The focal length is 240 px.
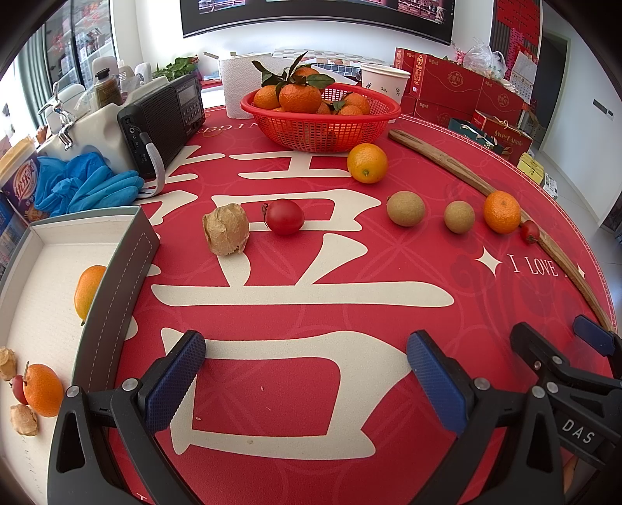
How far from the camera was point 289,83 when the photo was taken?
186mm

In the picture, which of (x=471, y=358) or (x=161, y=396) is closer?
(x=161, y=396)

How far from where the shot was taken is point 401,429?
0.277 ft

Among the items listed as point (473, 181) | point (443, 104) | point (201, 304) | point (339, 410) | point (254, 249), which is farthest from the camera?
point (443, 104)

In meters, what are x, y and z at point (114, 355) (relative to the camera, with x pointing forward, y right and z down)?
(0.094, -0.105, 0.050)

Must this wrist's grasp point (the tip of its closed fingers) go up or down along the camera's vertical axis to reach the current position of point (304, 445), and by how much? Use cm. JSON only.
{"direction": "down", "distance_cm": 4.4}

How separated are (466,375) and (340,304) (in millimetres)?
73

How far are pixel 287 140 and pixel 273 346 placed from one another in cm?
18.0

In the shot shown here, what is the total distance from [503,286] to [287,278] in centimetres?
15.3

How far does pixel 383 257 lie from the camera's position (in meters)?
0.142

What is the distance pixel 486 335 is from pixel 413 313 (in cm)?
5.3

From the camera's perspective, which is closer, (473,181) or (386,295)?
(386,295)

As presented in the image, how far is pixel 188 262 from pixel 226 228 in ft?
0.126

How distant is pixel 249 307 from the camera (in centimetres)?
12.3

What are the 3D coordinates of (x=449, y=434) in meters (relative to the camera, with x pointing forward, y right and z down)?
(0.079, 0.071, 0.083)

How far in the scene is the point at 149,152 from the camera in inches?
5.99

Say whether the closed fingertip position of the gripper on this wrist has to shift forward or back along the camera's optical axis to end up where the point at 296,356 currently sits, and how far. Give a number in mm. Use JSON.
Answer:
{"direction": "back", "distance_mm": 23}

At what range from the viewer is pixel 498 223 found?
145 millimetres

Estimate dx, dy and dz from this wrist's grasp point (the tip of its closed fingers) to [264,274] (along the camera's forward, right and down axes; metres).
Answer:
(0.004, -0.023, -0.030)

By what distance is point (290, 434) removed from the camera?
86 mm

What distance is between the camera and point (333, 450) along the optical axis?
0.081 meters

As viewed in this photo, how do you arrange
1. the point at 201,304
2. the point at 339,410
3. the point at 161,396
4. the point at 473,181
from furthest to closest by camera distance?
the point at 473,181 > the point at 201,304 > the point at 339,410 > the point at 161,396

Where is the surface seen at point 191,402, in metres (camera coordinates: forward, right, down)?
(0.092, -0.055, 0.066)

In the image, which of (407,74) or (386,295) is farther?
(407,74)

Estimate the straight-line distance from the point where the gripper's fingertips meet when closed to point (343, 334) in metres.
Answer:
0.025

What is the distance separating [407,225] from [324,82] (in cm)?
17.4

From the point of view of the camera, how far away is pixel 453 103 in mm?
890
